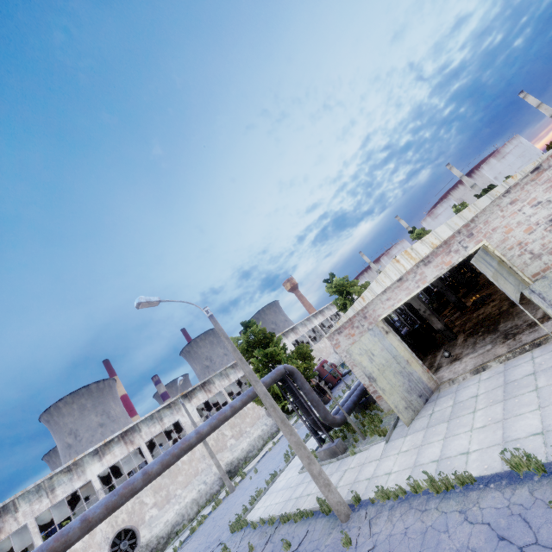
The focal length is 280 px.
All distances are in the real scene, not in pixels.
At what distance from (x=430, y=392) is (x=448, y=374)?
1.52m

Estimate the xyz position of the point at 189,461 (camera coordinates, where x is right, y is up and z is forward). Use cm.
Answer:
(-851, -1817, 2711)

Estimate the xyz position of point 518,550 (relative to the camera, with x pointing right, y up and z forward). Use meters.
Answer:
(4.32, -4.88, 4.91)

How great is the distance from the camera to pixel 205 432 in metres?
11.5

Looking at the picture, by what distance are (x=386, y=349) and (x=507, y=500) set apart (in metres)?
7.38

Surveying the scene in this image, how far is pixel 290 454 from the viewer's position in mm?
21000

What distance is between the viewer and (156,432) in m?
27.2

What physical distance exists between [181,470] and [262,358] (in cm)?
1822

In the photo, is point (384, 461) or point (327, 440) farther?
point (327, 440)

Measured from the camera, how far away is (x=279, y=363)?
17.8 m

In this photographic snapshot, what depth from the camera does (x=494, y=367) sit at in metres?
11.0

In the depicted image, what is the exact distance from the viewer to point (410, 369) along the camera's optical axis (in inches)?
508

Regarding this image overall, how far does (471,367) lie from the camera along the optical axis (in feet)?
40.0

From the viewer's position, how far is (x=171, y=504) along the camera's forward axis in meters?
24.4

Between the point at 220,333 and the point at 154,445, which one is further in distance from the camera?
the point at 154,445

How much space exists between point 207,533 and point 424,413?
56.1 feet

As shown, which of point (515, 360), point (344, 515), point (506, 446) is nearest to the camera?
point (506, 446)

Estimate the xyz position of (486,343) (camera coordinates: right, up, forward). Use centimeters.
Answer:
(1013, -325, 1326)

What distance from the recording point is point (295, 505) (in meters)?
12.8

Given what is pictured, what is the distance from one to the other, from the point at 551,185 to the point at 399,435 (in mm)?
10794

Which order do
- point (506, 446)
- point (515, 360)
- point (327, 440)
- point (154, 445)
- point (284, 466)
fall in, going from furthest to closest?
point (154, 445) → point (284, 466) → point (327, 440) → point (515, 360) → point (506, 446)

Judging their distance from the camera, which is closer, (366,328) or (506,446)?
(506,446)

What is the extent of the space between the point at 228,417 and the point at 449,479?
337 inches
